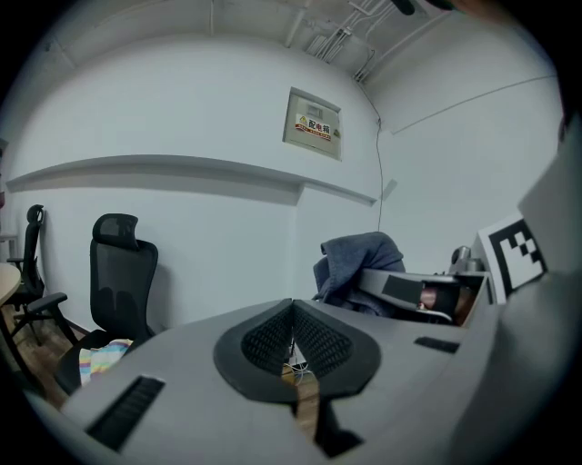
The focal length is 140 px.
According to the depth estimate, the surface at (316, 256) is 90.0 centimetres from the camera.
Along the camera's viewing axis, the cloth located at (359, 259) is 12.5 centimetres out.
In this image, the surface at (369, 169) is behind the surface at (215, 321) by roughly 93.3 centimetres.
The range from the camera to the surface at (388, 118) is 97.8 centimetres.
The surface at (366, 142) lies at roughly 100.9 centimetres from the camera.
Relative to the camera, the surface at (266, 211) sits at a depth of 88.0 centimetres.
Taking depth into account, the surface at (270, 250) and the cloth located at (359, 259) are 80.0 centimetres apart.
